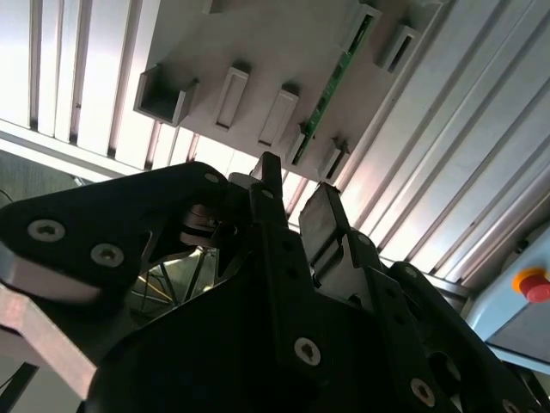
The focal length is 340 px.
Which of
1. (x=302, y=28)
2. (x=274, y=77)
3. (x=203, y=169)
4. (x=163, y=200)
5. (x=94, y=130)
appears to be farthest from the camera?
(x=94, y=130)

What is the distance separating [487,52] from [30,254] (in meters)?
0.349

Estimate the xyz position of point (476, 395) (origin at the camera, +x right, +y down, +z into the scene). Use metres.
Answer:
(0.052, 0.049, 0.086)

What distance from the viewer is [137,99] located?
0.911 ft

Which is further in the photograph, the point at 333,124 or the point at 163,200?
the point at 333,124

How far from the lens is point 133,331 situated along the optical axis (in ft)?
0.227

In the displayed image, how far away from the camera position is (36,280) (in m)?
0.065

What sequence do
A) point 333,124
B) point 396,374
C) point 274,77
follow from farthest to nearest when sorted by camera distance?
point 333,124
point 274,77
point 396,374

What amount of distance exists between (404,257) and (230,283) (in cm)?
37.0

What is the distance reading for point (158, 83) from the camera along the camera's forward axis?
0.304 meters

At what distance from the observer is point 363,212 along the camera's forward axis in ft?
1.247

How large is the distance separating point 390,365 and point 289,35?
27.4 centimetres

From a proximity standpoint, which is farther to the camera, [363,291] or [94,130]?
[94,130]

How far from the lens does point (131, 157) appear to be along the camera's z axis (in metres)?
0.356

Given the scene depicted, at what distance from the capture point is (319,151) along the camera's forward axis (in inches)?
13.13

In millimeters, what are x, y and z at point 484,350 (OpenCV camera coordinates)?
(60, 42, 97)

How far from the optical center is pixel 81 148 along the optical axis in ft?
1.163

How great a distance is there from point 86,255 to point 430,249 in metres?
0.403

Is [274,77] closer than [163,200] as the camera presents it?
No

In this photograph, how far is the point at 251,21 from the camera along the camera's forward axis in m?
0.278

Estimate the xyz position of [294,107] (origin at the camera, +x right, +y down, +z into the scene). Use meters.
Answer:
(0.018, -0.086, 0.303)

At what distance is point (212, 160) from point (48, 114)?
0.168m

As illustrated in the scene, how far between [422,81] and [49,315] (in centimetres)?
32.4
